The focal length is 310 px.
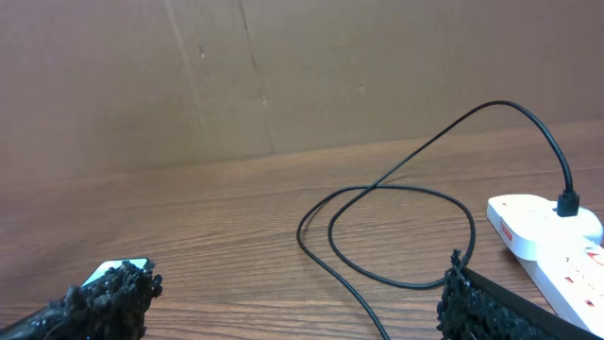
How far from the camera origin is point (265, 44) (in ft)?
1.86

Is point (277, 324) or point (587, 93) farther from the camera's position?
point (587, 93)

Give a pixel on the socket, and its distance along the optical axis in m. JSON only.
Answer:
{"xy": [552, 240], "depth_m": 0.257}

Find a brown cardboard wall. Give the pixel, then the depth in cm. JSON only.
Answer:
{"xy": [284, 76], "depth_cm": 58.8}

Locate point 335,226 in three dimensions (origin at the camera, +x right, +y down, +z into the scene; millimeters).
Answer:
(48, 76, 407)

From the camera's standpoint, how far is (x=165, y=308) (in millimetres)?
336

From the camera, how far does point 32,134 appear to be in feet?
2.40

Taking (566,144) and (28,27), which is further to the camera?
(28,27)

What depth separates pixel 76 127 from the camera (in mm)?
706

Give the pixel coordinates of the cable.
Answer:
[396, 188]

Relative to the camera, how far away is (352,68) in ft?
1.85

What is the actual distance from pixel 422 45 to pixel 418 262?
0.38m

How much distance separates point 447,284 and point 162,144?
0.70 metres

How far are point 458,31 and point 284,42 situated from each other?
299mm

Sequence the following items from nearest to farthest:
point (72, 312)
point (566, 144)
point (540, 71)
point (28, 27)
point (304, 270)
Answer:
point (72, 312) → point (304, 270) → point (566, 144) → point (540, 71) → point (28, 27)

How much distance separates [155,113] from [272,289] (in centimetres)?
50.2

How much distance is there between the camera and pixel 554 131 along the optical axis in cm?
52.0

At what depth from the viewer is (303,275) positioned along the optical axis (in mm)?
342

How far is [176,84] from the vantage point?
0.63 meters

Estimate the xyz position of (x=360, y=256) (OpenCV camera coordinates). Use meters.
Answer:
(0.070, 0.100, 0.350)
